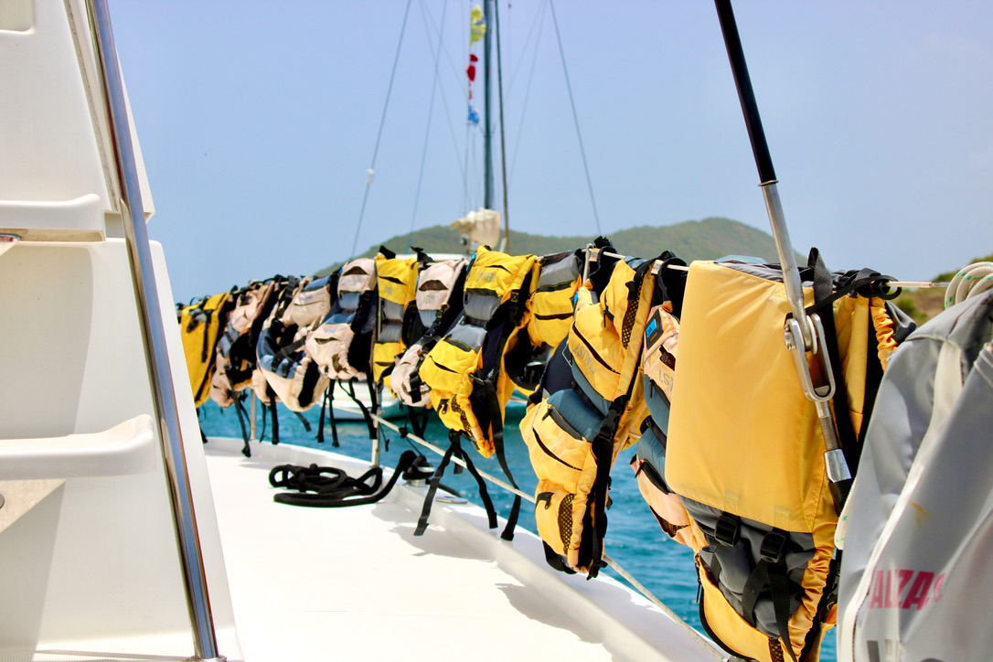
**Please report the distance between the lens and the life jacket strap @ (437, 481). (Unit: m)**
around 2.41 metres

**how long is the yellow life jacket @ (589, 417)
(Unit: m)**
around 0.55 metres

